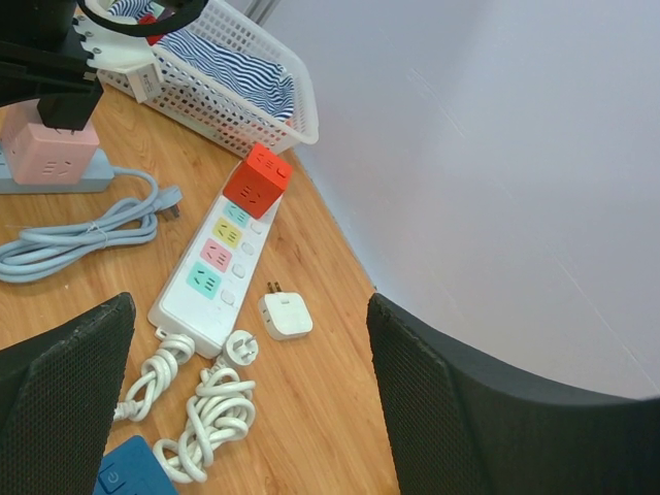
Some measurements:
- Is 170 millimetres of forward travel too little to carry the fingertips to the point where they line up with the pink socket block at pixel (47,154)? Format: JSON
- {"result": true}
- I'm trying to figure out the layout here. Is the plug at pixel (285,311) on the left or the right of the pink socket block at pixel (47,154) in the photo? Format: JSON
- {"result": "right"}
